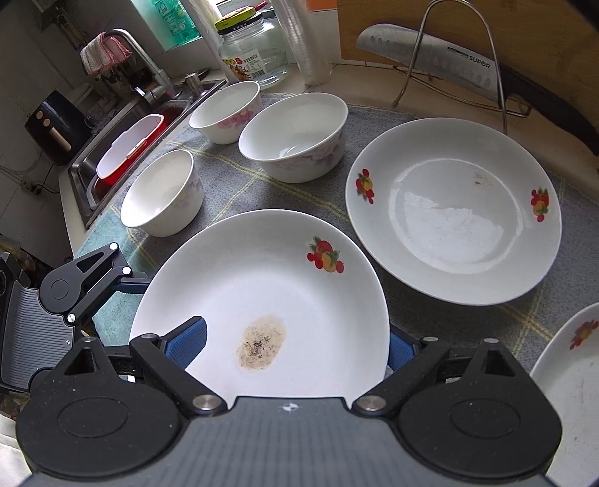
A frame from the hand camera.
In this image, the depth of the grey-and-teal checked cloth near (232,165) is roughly 13.0 inches.
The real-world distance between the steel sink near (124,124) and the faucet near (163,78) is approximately 15.3 inches.
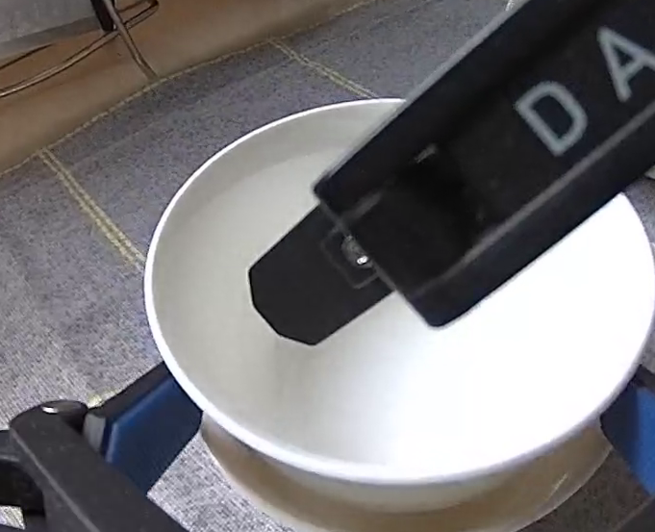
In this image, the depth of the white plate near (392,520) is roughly 5.1 inches.
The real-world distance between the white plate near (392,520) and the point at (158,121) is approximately 10.7 inches.
